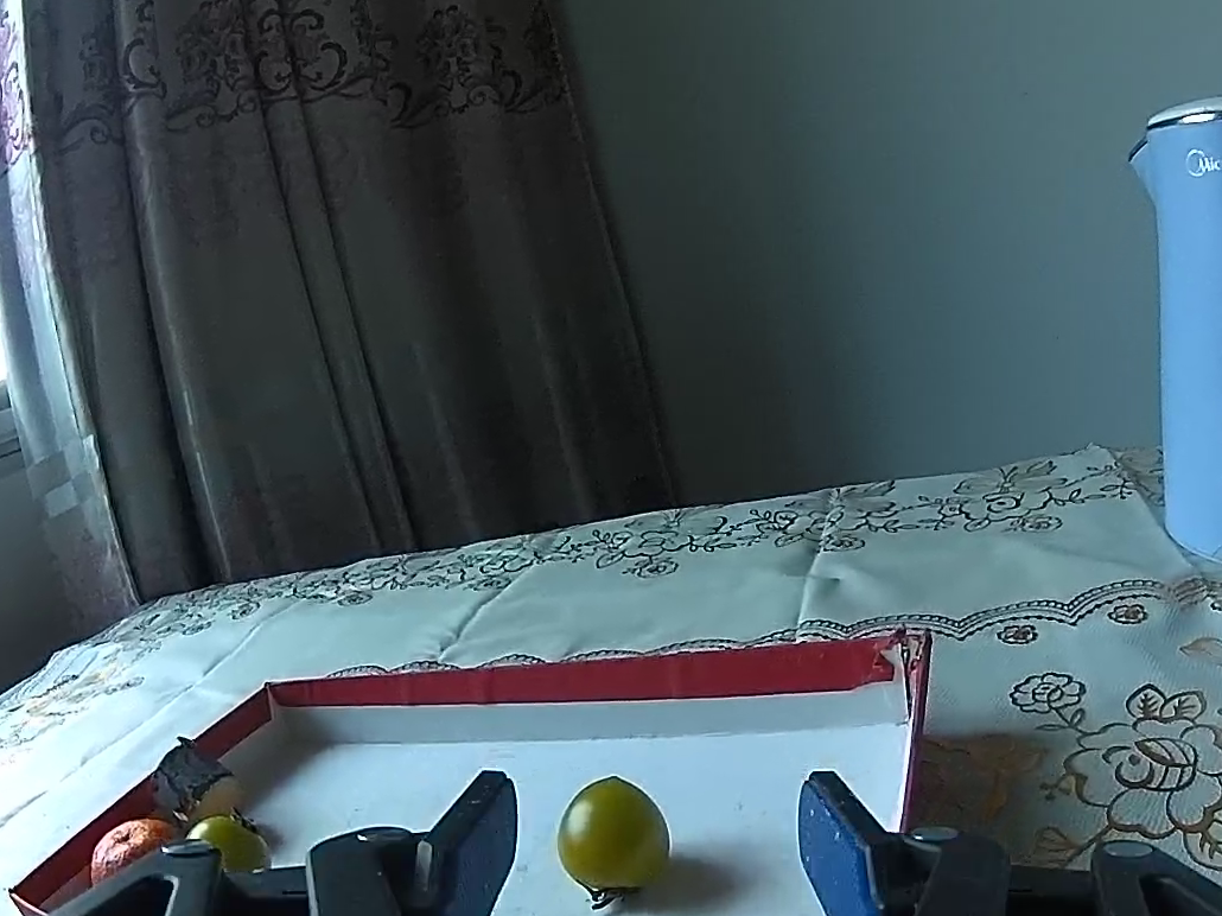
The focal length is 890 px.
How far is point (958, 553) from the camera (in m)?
0.476
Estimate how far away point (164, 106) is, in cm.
76.1
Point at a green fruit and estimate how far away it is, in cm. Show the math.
Pixel: (610, 840)
Endpoints: (580, 792), (643, 886)
Apparent size = sqrt((643 - 580)^2 + (886 - 792)^2) = 113 px
Actual size: about 3.5 cm
Distance from the camera = focal length * actual size / apparent size = 890 * 3.5 / 113 = 27.6 cm
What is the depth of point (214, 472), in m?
0.862
